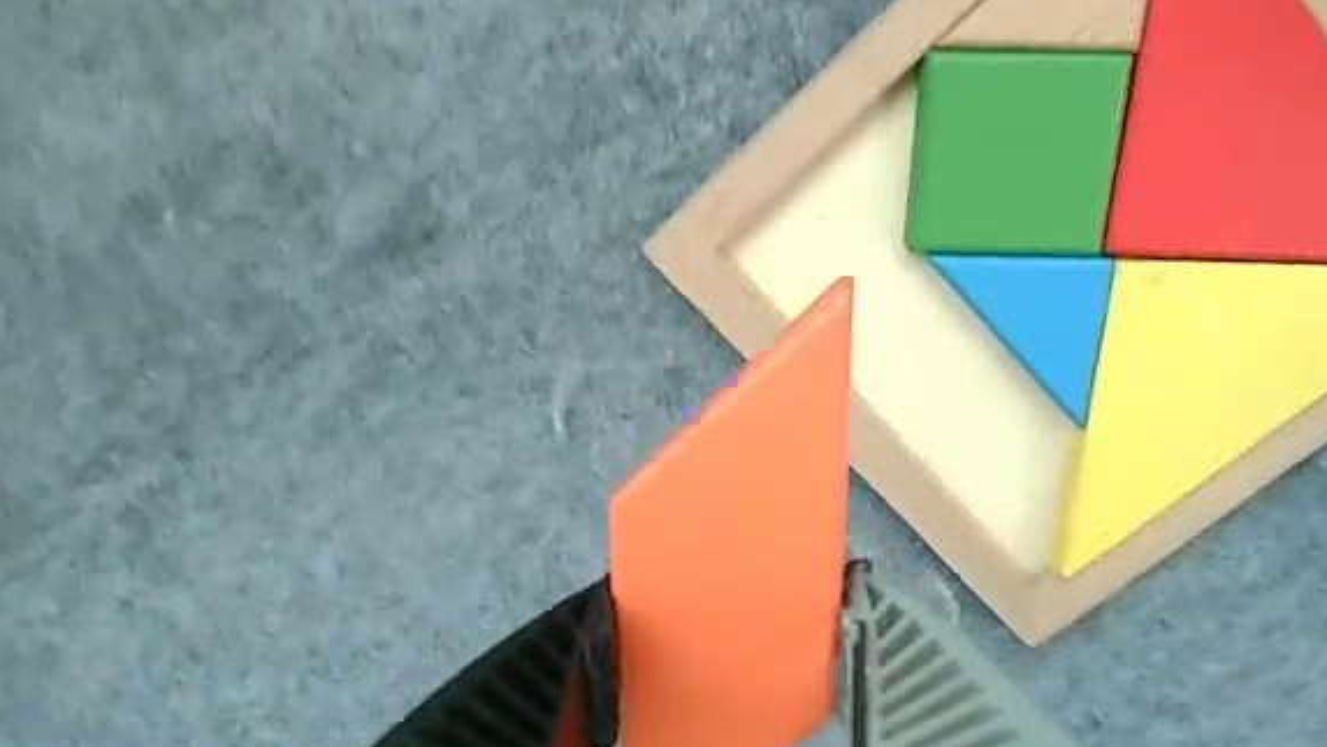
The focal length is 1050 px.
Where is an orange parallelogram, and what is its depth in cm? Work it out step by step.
Position in the image: (736, 564)
Edges: (607, 565), (844, 570)
Apparent size = sqrt((844 - 607)**2 + (570 - 565)**2) = 237 px
Physical size ~ 2.9 cm
Distance = focal length * physical size / apparent size = 1050 * 2.9 / 237 = 12.8 cm
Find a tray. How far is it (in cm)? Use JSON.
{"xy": [713, 274], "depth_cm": 19.7}
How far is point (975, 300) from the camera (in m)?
0.195
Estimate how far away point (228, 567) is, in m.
0.234
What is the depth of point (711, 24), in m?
0.188
